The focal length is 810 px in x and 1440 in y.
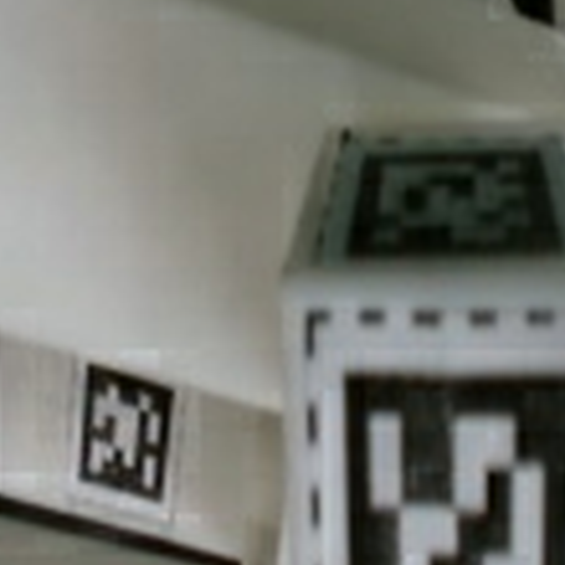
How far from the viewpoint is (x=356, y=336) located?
0.07 metres

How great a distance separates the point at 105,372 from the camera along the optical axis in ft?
0.63

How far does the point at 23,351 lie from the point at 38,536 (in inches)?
1.80

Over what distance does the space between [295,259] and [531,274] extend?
0.02 m

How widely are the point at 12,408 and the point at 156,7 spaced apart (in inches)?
4.43

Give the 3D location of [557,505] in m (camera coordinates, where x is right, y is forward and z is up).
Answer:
(0.024, 0.070, -0.011)

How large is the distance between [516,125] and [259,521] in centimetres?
12.0

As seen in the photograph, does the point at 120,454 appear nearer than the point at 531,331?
No

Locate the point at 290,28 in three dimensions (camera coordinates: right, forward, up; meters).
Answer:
(0.001, 0.100, 0.018)

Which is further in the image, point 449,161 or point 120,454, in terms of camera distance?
point 120,454

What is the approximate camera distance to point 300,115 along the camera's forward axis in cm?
10.1

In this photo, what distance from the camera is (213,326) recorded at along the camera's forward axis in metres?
0.11

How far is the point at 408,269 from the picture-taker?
7.1cm

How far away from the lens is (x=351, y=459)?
0.240 feet

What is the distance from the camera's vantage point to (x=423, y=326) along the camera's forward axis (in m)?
0.07

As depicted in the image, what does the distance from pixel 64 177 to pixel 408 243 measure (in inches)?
1.90

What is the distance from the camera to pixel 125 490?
0.20 m

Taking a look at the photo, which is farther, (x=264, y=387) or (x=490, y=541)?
(x=264, y=387)

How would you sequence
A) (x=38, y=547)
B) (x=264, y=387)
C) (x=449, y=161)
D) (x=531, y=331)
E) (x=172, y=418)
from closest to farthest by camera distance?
1. (x=531, y=331)
2. (x=449, y=161)
3. (x=264, y=387)
4. (x=38, y=547)
5. (x=172, y=418)

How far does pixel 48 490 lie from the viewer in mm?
199

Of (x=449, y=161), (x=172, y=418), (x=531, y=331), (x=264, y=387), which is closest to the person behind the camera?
(x=531, y=331)

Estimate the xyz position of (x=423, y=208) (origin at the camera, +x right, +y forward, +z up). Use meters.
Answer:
(0.014, 0.081, 0.004)

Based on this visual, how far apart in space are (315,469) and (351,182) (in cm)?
2.1
